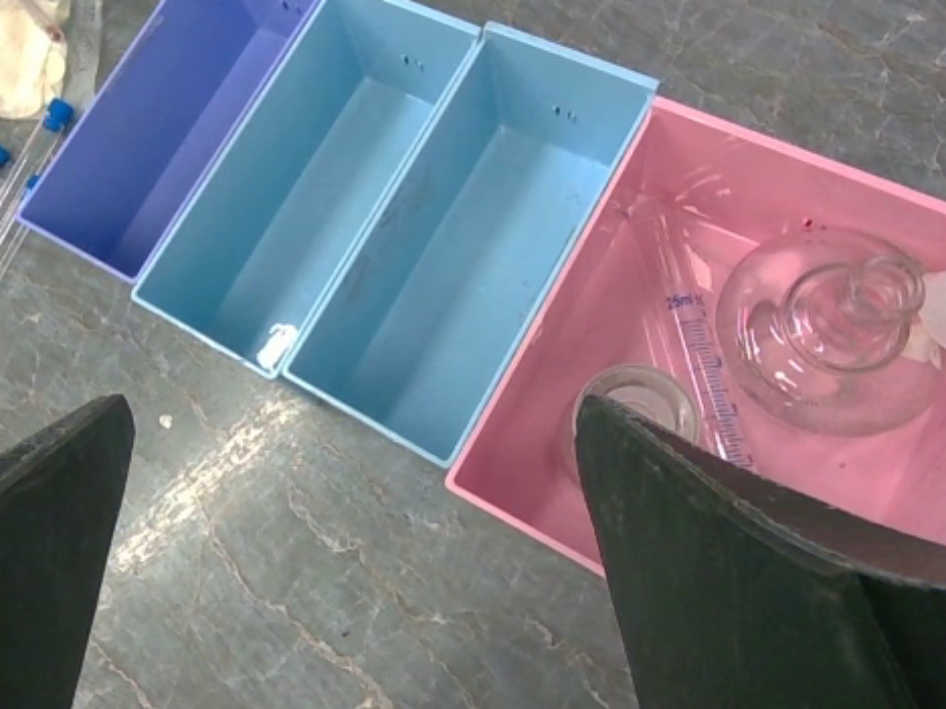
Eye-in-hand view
1. From the gripper's fingertips, which is farther away: the pink bin near (924, 479) or the purple bin near (160, 118)?
[A] the pink bin
[B] the purple bin
[B]
2. In the photo, do the fingertips sit to the right or to the left of the blue bin near (409, 344)?
[A] right
[B] left
[B]
3. In image coordinates, must the pink bin near (924, 479) move up or down to reach the blue bin near (409, 344)?
[A] down
[B] up
[B]
